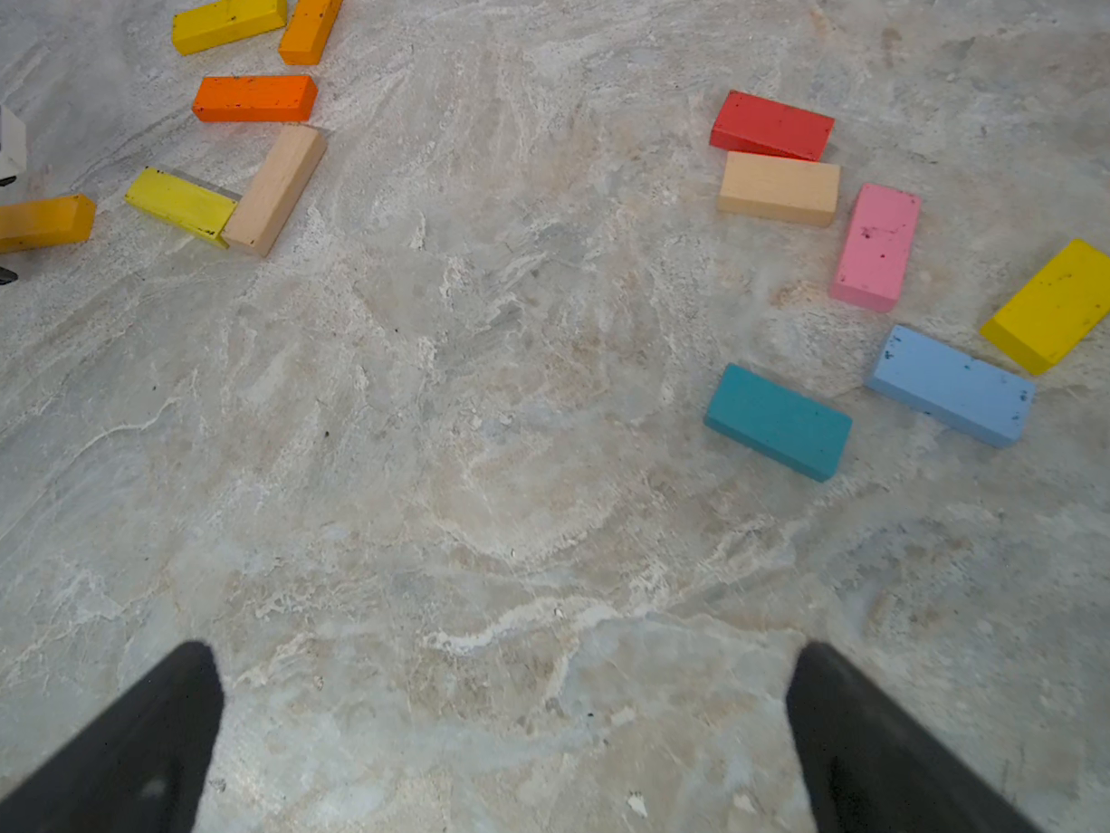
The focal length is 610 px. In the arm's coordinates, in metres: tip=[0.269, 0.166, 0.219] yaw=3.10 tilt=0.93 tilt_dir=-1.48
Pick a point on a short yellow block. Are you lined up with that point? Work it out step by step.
Short yellow block: at (1076, 290)
Where the gripper would land if it went straight down: (590, 661)
Offset right in the picture ~ 0.237 m
Offset up in the picture ~ 0.150 m
Picture right, in the arm's axes = (cos(yaw), sin(yaw)) = (cos(3.10), sin(3.10)) = (-0.999, 0.042)
Picture up, in the arm's axes = (-sin(yaw), cos(yaw)) = (-0.042, -0.999)
Move = offset right * picture right + offset up * picture up = 0.237 * (-0.999, 0.042) + 0.150 * (-0.042, -0.999) = (-0.243, -0.140) m
Target = tip + move = (0.269, 0.166) + (-0.243, -0.140) = (0.026, 0.026) m
Distance to move = sqrt((-0.243)**2 + (-0.140)**2) = 0.280 m
Lined up (within 0.02 m)? 0.280 >= 0.02, so no
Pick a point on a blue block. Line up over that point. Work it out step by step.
Blue block: at (761, 414)
Where the gripper would land if it went straight down: (590, 661)
Offset right in the picture ~ 0.088 m
Offset up in the picture ~ 0.101 m
Picture right, in the arm's axes = (cos(yaw), sin(yaw)) = (cos(3.10), sin(3.10)) = (-0.999, 0.042)
Picture up, in the arm's axes = (-sin(yaw), cos(yaw)) = (-0.042, -0.999)
Move = offset right * picture right + offset up * picture up = 0.088 * (-0.999, 0.042) + 0.101 * (-0.042, -0.999) = (-0.092, -0.097) m
Target = tip + move = (0.269, 0.166) + (-0.092, -0.097) = (0.177, 0.069) m
Distance to move = sqrt((-0.092)**2 + (-0.097)**2) = 0.134 m
Lined up before the move (within 0.02 m)? 0.134 >= 0.02, so no
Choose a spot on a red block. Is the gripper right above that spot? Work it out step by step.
Red block: at (768, 128)
Where the gripper would land if it went straight down: (590, 661)
Offset right in the picture ~ 0.116 m
Offset up in the picture ~ 0.259 m
Picture right, in the arm's axes = (cos(yaw), sin(yaw)) = (cos(3.10), sin(3.10)) = (-0.999, 0.042)
Picture up, in the arm's axes = (-sin(yaw), cos(yaw)) = (-0.042, -0.999)
Move = offset right * picture right + offset up * picture up = 0.116 * (-0.999, 0.042) + 0.259 * (-0.042, -0.999) = (-0.127, -0.254) m
Target = tip + move = (0.269, 0.166) + (-0.127, -0.254) = (0.142, -0.088) m
Distance to move = sqrt((-0.127)**2 + (-0.254)**2) = 0.284 m
Lined up (within 0.02 m)? 0.284 >= 0.02, so no
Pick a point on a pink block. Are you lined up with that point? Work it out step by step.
Pink block: at (883, 222)
Where the gripper would land if it went straight down: (590, 661)
Offset right in the picture ~ 0.163 m
Offset up in the picture ~ 0.194 m
Picture right, in the arm's axes = (cos(yaw), sin(yaw)) = (cos(3.10), sin(3.10)) = (-0.999, 0.042)
Picture up, in the arm's axes = (-sin(yaw), cos(yaw)) = (-0.042, -0.999)
Move = offset right * picture right + offset up * picture up = 0.163 * (-0.999, 0.042) + 0.194 * (-0.042, -0.999) = (-0.171, -0.187) m
Target = tip + move = (0.269, 0.166) + (-0.171, -0.187) = (0.098, -0.021) m
Distance to move = sqrt((-0.171)**2 + (-0.187)**2) = 0.253 m
Lined up (within 0.02 m)? 0.253 >= 0.02, so no
